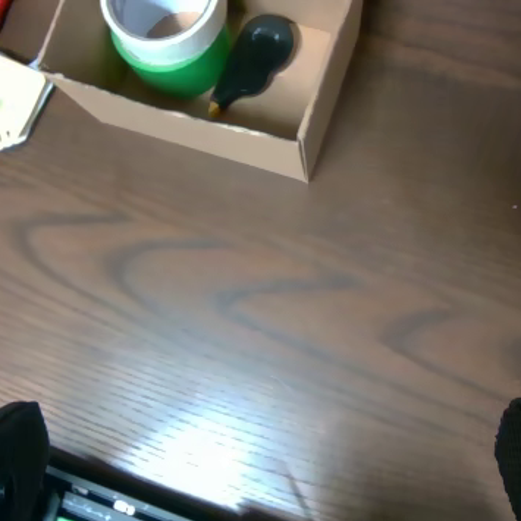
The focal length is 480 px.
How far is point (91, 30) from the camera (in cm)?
35.5
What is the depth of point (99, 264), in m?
0.40
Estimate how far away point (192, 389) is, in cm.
38.2
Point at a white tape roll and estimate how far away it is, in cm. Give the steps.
Position in the image: (147, 50)
Edges: (115, 33), (219, 33)
Size in pixels = 219 - 115 = 104 px
Physical size: about 7.1 cm
Distance = focal length * physical size / size in pixels = 480 * 7.1 / 104 = 32.8 cm
